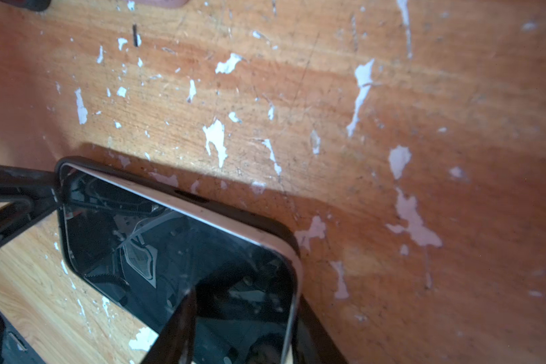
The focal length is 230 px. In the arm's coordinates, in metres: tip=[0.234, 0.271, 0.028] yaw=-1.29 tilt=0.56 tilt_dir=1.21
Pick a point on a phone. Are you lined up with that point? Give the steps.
Phone: at (153, 241)
Spot straight below the gripper: (240, 304)
Gap right in the image ≈ -0.042 m
Gap up in the image ≈ 0.020 m
Image right, in the arm's axes = (cos(yaw), sin(yaw)) = (cos(-1.29), sin(-1.29)) = (0.277, -0.961)
Image up, in the arm's axes = (-sin(yaw), cos(yaw)) = (0.961, 0.277)
Move = gap right × image right + gap up × image up = -0.042 × (0.277, -0.961) + 0.020 × (0.961, 0.277) = (0.008, 0.046) m
Goal = tip + move = (0.234, 0.271) + (0.008, 0.046) = (0.242, 0.317) m
Distance to move = √(0.008² + 0.046²) = 0.047 m
Lined up (within 0.02 m)? 0.047 ≥ 0.02, so no
